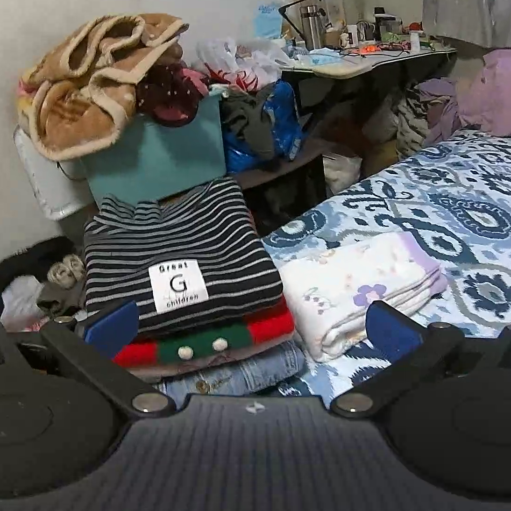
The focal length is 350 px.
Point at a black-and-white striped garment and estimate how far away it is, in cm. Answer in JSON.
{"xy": [206, 227], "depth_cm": 35.7}
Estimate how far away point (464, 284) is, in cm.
45.7
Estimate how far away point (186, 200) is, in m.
0.407
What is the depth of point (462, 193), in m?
0.668
